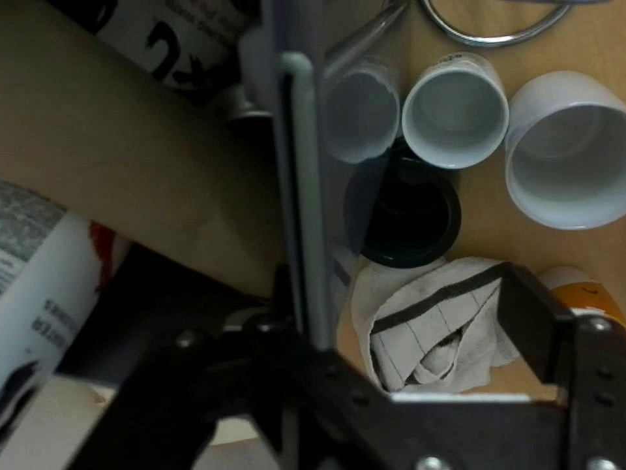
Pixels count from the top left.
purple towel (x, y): no purple towel in view
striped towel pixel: x=443, y=326
